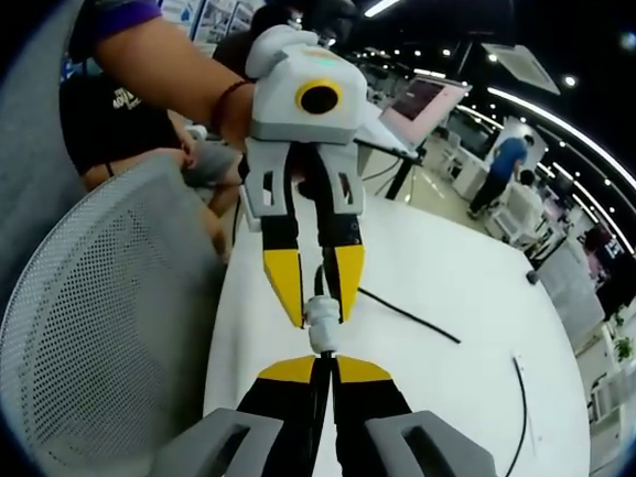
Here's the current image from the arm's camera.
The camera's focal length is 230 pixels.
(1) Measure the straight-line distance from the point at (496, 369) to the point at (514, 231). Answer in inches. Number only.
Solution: 104.1
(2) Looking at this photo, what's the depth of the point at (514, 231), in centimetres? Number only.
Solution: 203.9
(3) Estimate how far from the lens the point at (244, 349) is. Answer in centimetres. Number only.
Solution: 23.4
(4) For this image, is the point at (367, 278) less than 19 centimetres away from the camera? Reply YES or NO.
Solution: NO
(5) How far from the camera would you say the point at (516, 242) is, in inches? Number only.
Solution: 80.0
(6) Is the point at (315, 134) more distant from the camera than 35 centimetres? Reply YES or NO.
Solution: NO
